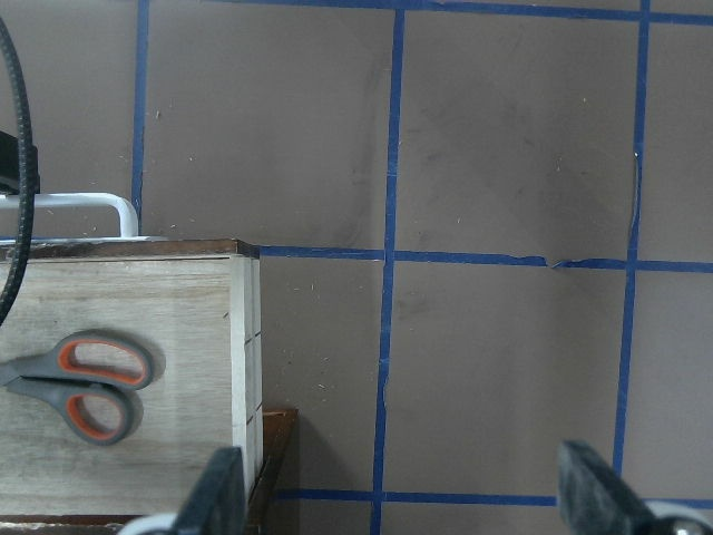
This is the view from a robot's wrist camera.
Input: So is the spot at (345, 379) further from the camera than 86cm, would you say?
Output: no
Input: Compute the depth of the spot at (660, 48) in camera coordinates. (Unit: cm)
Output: 49.5cm
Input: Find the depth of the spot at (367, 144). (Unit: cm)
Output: 49.4cm
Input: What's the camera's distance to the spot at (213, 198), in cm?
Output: 49.4cm
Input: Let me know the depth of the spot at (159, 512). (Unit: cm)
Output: 37.5cm
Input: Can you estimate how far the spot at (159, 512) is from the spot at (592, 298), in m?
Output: 0.422m
